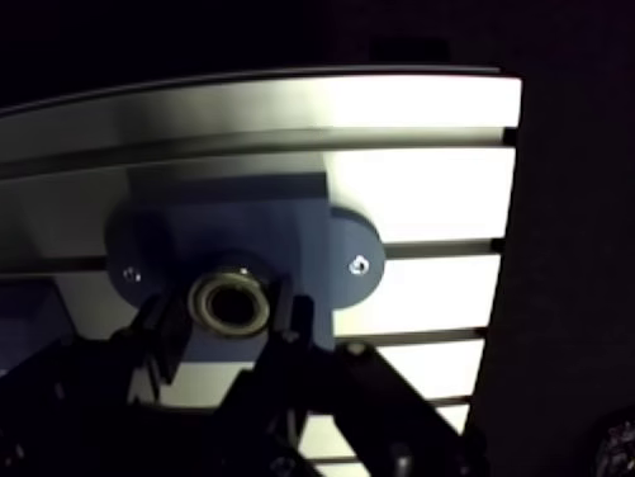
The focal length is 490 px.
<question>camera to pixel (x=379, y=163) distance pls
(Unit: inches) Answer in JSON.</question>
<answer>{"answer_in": 7.3}</answer>
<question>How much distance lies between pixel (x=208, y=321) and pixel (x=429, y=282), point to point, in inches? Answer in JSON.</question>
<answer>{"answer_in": 3.9}</answer>
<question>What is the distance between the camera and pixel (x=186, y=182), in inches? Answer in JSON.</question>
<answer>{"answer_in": 7.2}</answer>
